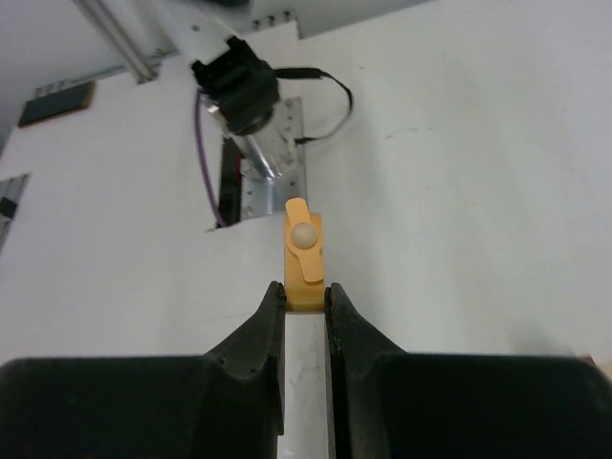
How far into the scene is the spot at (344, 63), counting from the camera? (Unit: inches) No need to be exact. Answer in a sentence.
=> The spot at (344, 63) is at a depth of 23 in.
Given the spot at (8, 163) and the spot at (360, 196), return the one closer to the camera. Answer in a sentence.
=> Between the spot at (8, 163) and the spot at (360, 196), the one that comes first in depth is the spot at (360, 196).
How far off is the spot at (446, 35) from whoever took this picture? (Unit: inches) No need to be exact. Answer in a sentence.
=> The spot at (446, 35) appears at a camera distance of 22 in.
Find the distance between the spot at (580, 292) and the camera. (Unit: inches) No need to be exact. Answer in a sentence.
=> From where the picture was taken, the spot at (580, 292) is about 14 in away.
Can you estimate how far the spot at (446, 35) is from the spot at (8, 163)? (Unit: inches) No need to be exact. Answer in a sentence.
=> distance from the spot at (8, 163) to the spot at (446, 35) is roughly 32 in
